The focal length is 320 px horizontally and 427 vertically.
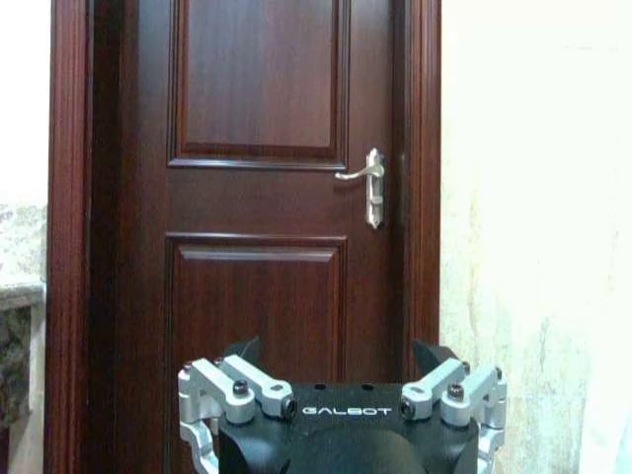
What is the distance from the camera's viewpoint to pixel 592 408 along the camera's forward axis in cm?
74.3

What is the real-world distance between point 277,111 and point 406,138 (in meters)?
0.325

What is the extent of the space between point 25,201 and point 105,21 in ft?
1.142

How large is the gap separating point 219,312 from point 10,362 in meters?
0.405

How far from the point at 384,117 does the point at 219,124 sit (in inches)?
16.64

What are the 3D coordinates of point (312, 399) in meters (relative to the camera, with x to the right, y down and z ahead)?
(-0.004, 0.051, 0.138)

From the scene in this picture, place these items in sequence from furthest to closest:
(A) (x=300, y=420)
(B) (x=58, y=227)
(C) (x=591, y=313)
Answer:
(C) (x=591, y=313), (B) (x=58, y=227), (A) (x=300, y=420)

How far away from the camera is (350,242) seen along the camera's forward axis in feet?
2.720

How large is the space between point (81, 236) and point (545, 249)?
3.395ft

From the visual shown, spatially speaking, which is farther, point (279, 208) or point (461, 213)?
point (279, 208)

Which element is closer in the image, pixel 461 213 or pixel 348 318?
pixel 461 213

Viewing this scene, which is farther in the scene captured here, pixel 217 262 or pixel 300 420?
pixel 217 262

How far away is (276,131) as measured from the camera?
2.703ft

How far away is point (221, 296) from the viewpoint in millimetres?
815

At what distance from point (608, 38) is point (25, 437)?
4.851 feet

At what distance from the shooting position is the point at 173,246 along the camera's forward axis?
807 mm

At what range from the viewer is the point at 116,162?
2.568 ft

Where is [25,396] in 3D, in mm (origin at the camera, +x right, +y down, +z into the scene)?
(-628, 248, 677)

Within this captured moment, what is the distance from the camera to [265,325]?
2.696 ft

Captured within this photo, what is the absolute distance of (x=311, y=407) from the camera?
13.5cm

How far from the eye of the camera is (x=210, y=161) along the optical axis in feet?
2.667

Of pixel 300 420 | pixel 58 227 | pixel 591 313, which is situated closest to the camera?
pixel 300 420

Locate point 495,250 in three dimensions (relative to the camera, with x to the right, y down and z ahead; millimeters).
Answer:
(396, 17, 739)
